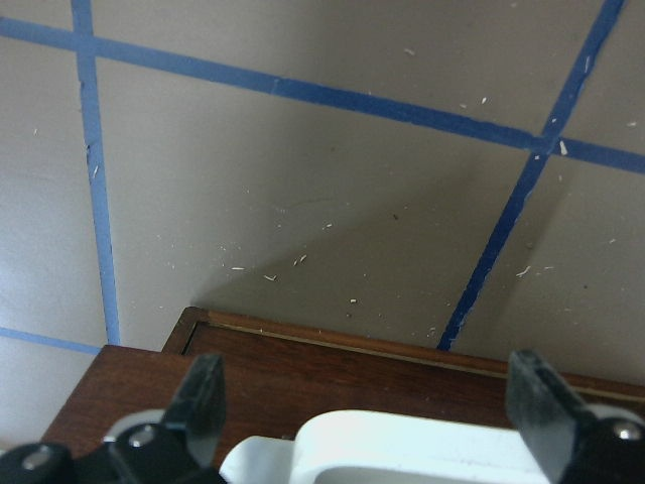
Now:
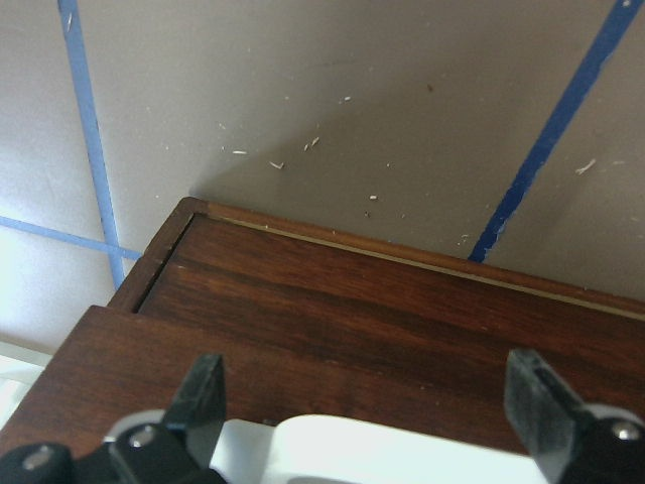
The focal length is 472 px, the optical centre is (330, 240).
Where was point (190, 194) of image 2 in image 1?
[192, 304]
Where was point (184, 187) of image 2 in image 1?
[186, 298]
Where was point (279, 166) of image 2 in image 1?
[272, 279]
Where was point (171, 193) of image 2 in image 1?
[174, 304]
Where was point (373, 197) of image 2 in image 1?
[353, 300]
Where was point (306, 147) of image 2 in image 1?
[295, 263]
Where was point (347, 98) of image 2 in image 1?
[329, 225]
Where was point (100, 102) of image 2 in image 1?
[116, 232]
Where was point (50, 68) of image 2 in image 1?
[74, 206]
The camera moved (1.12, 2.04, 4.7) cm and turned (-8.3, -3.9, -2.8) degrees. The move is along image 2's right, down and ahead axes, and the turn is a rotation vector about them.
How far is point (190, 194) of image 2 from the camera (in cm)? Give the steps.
Match in image 1: (192, 304)
Lens distortion: small
Without the rotation = (192, 304) rotated by (8.3, 3.9, 2.8) degrees = (226, 229)
Shift in x = 226 − 190 = 36 px
Pixels from centre = 226 − 330 = -104 px
Depth = (focal length × move right − pixels from centre × move ahead) ÷ shift = (472 × 1.12 − (-104) × 4.7) ÷ 36 = (528.64 − (-488.8)) ÷ 36 = 1017.44 ÷ 36 = 28.3 cm
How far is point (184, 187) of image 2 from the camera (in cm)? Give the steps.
Match in image 1: (186, 298)
Lens distortion: small
Without the rotation = (186, 298) rotated by (8.3, 3.9, 2.8) degrees = (220, 223)
Shift in x = 220 − 184 = 36 px
Pixels from centre = 220 − 330 = -110 px
Depth = (focal length × move right − pixels from centre × move ahead) ÷ shift = (472 × 1.12 − (-110) × 4.7) ÷ 36 = (528.64 − (-517)) ÷ 36 = 1045.64 ÷ 36 = 29.0 cm
